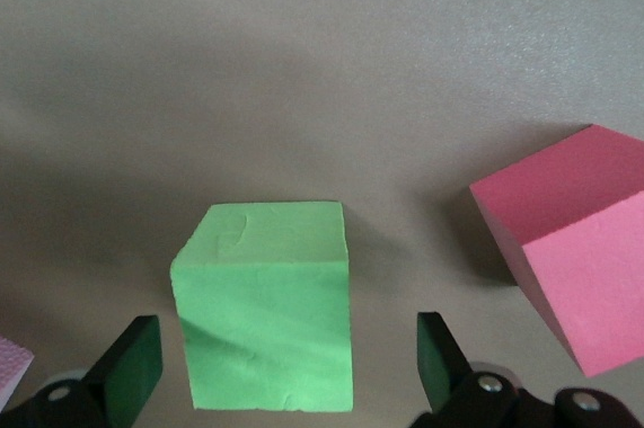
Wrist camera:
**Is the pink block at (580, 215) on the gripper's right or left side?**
Right

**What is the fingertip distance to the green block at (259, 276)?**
3 cm

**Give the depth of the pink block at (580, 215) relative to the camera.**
14 cm

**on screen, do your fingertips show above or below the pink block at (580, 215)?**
Below

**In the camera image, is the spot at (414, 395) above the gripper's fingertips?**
No

